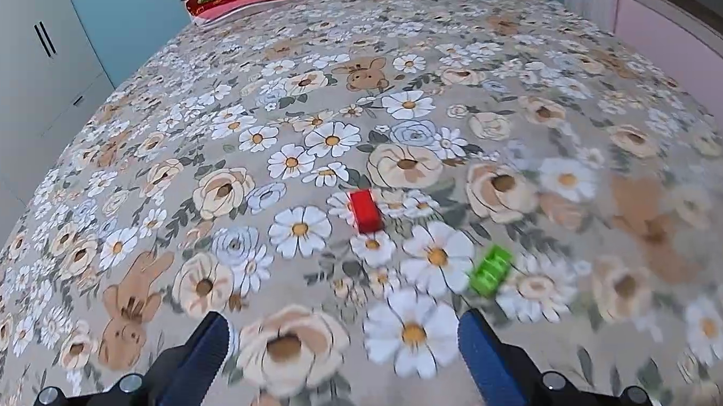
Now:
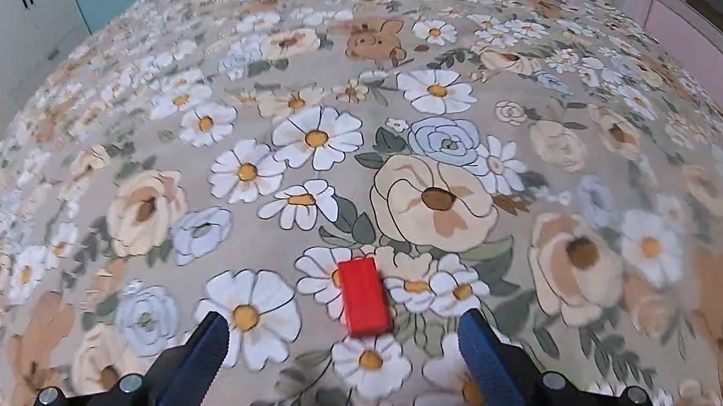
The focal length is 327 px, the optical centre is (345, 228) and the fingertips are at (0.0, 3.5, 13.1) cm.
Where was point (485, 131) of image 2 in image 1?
[439, 125]
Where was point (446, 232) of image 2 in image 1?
[412, 180]
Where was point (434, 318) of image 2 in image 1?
[406, 219]
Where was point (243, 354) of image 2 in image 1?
[299, 249]
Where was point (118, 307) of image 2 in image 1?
[213, 240]
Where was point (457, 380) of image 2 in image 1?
[423, 251]
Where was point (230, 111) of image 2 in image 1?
[273, 129]
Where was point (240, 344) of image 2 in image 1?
[297, 244]
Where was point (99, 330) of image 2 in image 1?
[198, 257]
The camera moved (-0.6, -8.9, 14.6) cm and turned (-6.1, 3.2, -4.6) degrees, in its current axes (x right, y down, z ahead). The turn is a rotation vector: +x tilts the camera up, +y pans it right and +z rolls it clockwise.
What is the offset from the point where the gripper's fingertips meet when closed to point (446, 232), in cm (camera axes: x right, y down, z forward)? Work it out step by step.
Match in image 1: (412, 180)
Lens distortion: small
Without the rotation = (412, 180) rotated by (6.1, -3.2, 4.6) degrees = (399, 149)
Parallax in y = 149 - 232 = -83 px
Pixels from centre = 149 - 228 = -79 px
Depth = (focal length * move down - pixels from centre * move ahead) / parallax = (327 * (-8.9) - (-79) * 14.6) / (-83) = (-2910.3 - (-1153.4)) / (-83) = -1756.9 / (-83) = 21.2 cm
Right of the camera ≈ 6.7 cm
Down from the camera ≈ 0.3 cm
From the fingertips = (right, down, depth) - fingertips = (6.7, 0.3, 21.2) - (0.0, 3.5, 13.1) = (6.7, -3.2, 8.1) cm
Between the fingers? no
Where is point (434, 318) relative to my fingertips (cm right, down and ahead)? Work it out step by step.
Match in image 1: (406, 219)
Lens distortion: small
Without the rotation = (406, 219) rotated by (6.1, -3.2, 4.6) degrees = (390, 188)
Parallax in y = 188 - 318 = -130 px
Pixels from centre = 188 - 228 = -40 px
Depth = (focal length * move down - pixels from centre * move ahead) / parallax = (327 * (-8.9) - (-40) * 14.6) / (-130) = (-2910.3 - (-584)) / (-130) = -2326.3 / (-130) = 17.9 cm
Right of the camera ≈ 5.1 cm
Down from the camera ≈ 5.2 cm
From the fingertips = (right, down, depth) - fingertips = (5.1, 5.2, 17.9) - (0.0, 3.5, 13.1) = (5.1, 1.7, 4.8) cm
Between the fingers? no
